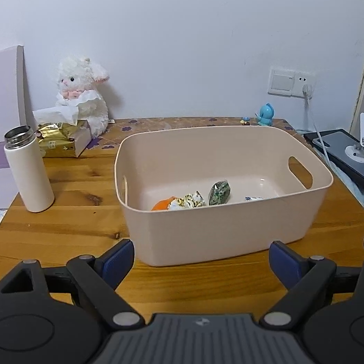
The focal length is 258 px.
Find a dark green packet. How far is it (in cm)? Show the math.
Pixel: (219, 192)
Edge pixels: (209, 192), (230, 192)
Apparent span = 230 − 209 = 21 px
Real span ≈ 3.7 cm
Distance from the camera = focal length × real span / apparent span = 258 × 3.7 / 21 = 45.5 cm
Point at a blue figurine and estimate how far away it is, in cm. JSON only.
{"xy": [266, 114], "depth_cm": 75.1}
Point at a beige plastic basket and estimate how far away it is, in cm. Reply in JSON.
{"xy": [230, 233], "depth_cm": 31.0}
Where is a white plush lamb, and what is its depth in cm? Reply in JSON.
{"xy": [83, 93], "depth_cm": 59.9}
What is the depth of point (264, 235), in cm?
33.4
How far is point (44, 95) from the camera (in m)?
0.679
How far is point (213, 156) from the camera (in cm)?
47.6
